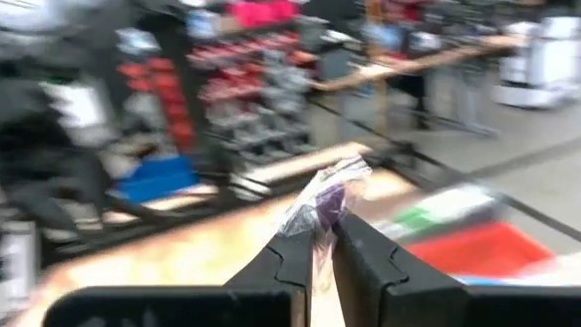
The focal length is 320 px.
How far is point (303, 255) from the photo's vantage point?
70mm

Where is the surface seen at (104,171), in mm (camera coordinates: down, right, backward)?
(8, -169, -289)

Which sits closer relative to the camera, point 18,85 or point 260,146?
point 18,85

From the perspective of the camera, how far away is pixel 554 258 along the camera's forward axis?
0.34 meters

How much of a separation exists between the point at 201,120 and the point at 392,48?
8.272ft

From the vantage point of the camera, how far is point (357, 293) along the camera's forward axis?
0.242 feet

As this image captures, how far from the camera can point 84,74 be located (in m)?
0.35

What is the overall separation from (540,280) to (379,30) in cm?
294.0

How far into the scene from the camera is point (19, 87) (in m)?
0.25

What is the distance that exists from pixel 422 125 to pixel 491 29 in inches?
38.49

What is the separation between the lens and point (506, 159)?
2332 mm

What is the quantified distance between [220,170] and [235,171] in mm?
34

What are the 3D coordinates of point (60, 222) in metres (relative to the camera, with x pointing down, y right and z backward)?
(0.049, -0.190, -0.261)

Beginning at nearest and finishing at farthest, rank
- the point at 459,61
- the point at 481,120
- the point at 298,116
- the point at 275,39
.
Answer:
the point at 275,39 < the point at 298,116 < the point at 459,61 < the point at 481,120

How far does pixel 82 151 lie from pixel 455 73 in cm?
314.9

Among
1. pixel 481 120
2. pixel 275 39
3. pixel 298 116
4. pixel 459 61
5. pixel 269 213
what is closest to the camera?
pixel 269 213

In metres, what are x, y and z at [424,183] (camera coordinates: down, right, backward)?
(0.033, 0.217, -0.524)

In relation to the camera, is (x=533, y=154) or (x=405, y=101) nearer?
(x=533, y=154)

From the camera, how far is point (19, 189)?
0.824 feet

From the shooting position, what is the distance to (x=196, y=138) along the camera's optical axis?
0.61 m

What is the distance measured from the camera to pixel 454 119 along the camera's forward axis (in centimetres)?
304.3

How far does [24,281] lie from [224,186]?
379 millimetres

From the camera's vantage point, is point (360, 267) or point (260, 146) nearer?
point (360, 267)
